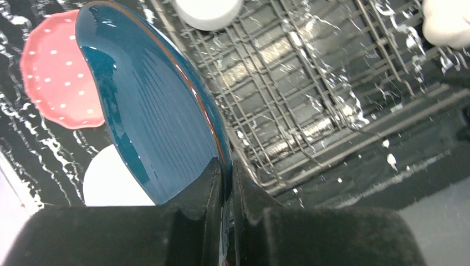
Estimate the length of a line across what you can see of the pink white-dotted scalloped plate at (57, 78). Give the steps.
Real size ≈ 18.5 cm
Edge pixels: (44, 20), (70, 128)
Apparent size = √((70 − 44)² + (128 − 20)²) = 111 px
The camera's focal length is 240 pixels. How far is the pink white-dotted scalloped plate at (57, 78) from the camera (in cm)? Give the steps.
Depth = focal length × real size ÷ apparent size = 240 × 18.5 ÷ 111 = 40.0 cm
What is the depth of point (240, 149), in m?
0.417
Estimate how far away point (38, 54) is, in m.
0.413
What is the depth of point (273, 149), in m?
0.412
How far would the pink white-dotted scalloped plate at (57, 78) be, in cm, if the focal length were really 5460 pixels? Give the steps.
Depth = focal length × real size ÷ apparent size = 5460 × 18.5 ÷ 111 = 910.0 cm
